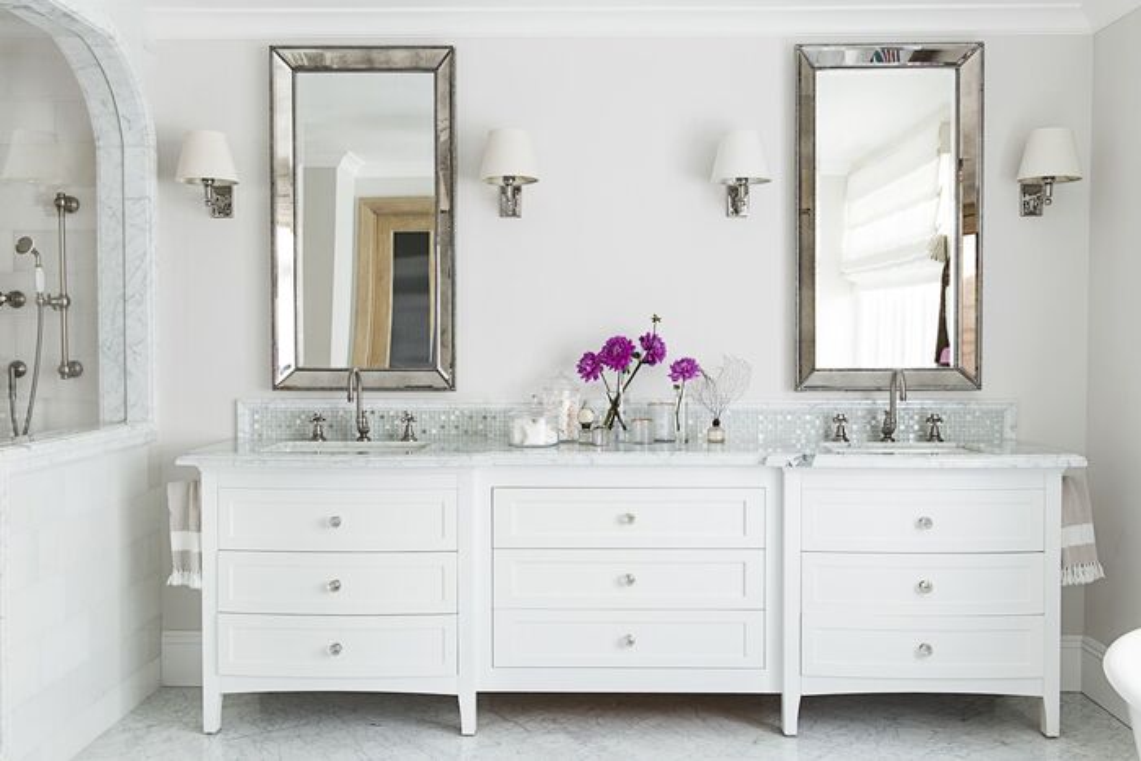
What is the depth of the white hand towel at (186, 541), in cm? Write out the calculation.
Endpoints: (183, 479), (184, 586)
Actual size ≈ 32.8 cm
Size in pixels = √((184 - 183)² + (586 - 479)²) = 107 px
Focal length ≈ 1020 px
Depth = focal length × actual size / size in pixels = 1020 × 32.8 / 107 = 312.7 cm
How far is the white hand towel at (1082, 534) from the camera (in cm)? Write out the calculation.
Endpoints: (1065, 472), (1084, 585)
Actual size ≈ 34.2 cm
Size in pixels = √((1084 - 1065)² + (585 - 472)²) = 115 px
Depth = focal length × actual size / size in pixels = 1020 × 34.2 / 115 = 303.3 cm
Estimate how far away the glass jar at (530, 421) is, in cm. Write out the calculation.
Endpoints: (508, 426), (558, 426)
Actual size ≈ 15.7 cm
Size in pixels = 558 - 508 = 50 px
Depth = focal length × actual size / size in pixels = 1020 × 15.7 / 50 = 320.3 cm
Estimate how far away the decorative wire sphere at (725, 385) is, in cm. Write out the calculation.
Endpoints: (747, 361), (705, 412)
Actual size ≈ 22.6 cm
Size in pixels = √((747 - 705)² + (412 - 361)²) = 66 px
Depth = focal length × actual size / size in pixels = 1020 × 22.6 / 66 = 349.3 cm
